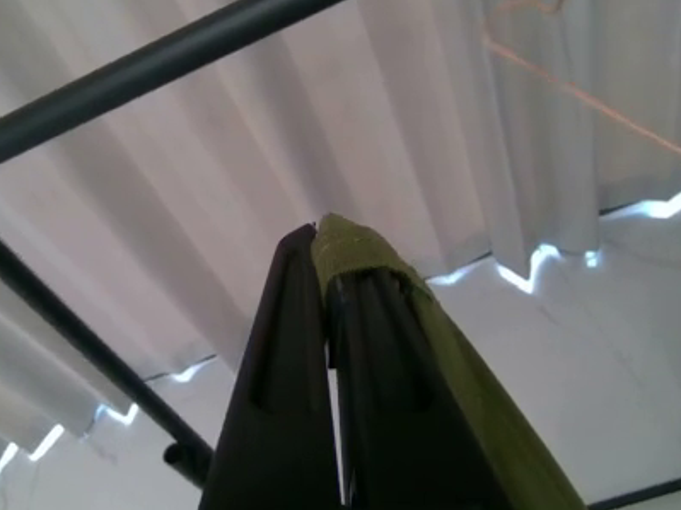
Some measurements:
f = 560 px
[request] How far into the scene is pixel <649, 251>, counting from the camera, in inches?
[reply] Roughly 56.2 inches
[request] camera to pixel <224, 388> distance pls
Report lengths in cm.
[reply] Roughly 154.2 centimetres
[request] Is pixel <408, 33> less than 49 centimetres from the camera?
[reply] No
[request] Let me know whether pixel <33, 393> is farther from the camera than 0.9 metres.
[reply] Yes
